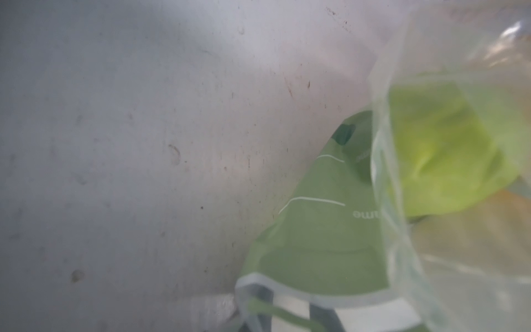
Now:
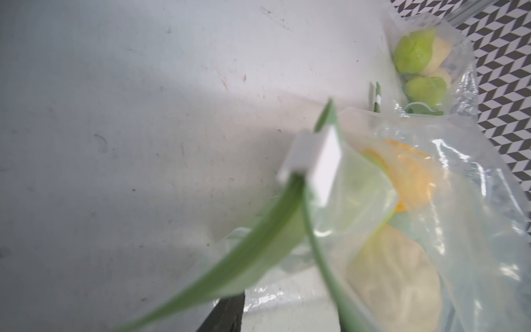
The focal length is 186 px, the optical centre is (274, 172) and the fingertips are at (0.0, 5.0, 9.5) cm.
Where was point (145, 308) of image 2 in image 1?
out of view
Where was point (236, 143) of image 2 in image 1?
[298, 157]
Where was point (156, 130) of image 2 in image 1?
[225, 141]
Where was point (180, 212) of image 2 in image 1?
[243, 234]
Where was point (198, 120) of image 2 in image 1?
[264, 130]
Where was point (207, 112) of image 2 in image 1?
[272, 122]
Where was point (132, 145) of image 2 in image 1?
[202, 158]
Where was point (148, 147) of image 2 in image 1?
[217, 160]
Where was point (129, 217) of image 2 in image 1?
[196, 238]
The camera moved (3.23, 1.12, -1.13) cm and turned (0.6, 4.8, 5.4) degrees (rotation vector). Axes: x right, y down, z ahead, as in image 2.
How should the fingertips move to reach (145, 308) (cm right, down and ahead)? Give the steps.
Match in image 1: out of view, so can't triangulate
Depth by eye: about 8.8 cm
Right of the camera: about -6.2 cm
Down from the camera: about 6.0 cm
From the fingertips = (right, down, depth) - fingertips = (-6.2, 6.0, 8.8) - (0.0, 5.0, 9.5) = (-6.2, 1.0, -0.7) cm
Is that point where the fingertips would close? no
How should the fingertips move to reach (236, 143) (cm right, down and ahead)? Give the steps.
Match in image 1: (298, 157)
Lens distortion: small
Without the rotation = (298, 157) rotated by (-0.6, -4.8, -5.4) degrees = (281, 158)
Shift in x = 281 - 236 = 45 px
Pixels from centre = 281 - 274 = 7 px
Depth = (focal length * move right - pixels from centre * move ahead) / shift = (186 * 3.23 - 7 * (-1.13)) / 45 = (600.78 - (-7.91)) / 45 = 608.69 / 45 = 13.5 cm
Right of the camera = (x - centre x) * depth / focal length = (236 - 274) * 13.5 / 186 = -2.8 cm
Down from the camera = (y - centre y) * depth / focal length = (143 - 172) * 13.5 / 186 = -2.1 cm
From the fingertips = (right, down, depth) - fingertips = (-2.8, -2.1, 13.5) - (0.0, 5.0, 9.5) = (-2.8, -7.1, 4.0) cm
Is that point where the fingertips would close? no
